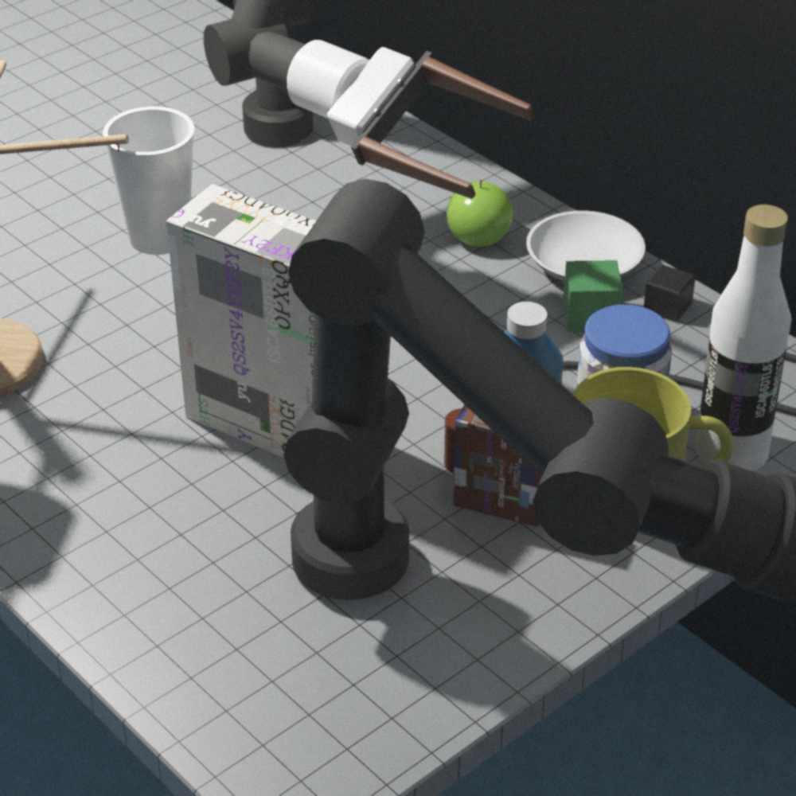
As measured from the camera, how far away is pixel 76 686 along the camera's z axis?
4.441 feet

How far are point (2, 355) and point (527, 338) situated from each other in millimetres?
475

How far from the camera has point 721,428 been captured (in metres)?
1.437

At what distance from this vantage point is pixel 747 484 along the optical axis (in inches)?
46.36

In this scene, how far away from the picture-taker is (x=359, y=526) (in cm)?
137.1

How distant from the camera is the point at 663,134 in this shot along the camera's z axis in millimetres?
2053

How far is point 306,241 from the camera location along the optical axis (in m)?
1.201

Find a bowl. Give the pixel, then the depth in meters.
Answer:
[584,241], 1.748 meters

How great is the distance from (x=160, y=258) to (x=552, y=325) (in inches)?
14.78

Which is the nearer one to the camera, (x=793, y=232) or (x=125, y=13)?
(x=793, y=232)

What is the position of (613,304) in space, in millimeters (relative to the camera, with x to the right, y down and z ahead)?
(189, -82, 1630)

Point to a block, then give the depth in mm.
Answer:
(669, 292), 1643 mm

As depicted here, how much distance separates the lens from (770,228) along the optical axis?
1370mm

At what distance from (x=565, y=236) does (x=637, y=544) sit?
407 millimetres

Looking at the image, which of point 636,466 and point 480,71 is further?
point 480,71

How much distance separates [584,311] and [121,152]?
0.438 m

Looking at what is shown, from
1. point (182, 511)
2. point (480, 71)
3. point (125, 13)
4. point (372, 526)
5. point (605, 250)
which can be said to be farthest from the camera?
point (480, 71)

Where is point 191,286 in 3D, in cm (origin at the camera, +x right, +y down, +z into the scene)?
(-16.3, -8.8, 146.1)

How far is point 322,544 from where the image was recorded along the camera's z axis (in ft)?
4.570
